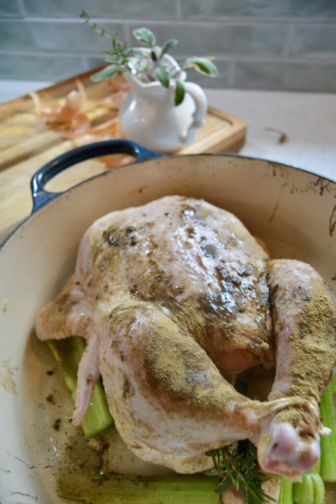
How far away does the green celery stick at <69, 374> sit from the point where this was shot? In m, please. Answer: 0.416
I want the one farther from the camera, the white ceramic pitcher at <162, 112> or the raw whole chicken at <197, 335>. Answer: white ceramic pitcher
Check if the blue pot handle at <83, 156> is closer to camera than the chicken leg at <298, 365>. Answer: no
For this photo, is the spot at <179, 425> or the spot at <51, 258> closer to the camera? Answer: spot at <179, 425>
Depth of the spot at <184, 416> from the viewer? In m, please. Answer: 0.318
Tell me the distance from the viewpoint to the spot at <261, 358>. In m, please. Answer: 0.354
